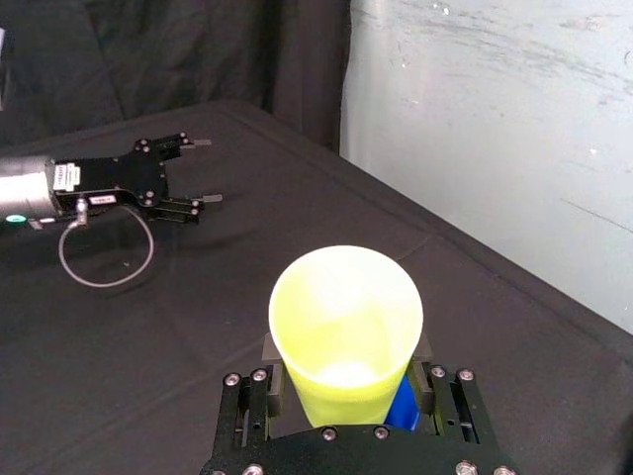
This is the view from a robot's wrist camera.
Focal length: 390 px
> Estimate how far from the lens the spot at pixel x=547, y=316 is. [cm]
38.8 cm
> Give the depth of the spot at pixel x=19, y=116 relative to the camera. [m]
0.657 m
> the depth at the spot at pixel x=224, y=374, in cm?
33.7 cm
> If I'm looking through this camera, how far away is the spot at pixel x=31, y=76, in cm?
63.2 cm
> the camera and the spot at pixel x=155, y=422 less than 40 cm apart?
yes
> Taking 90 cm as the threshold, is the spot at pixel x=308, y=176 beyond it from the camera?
no
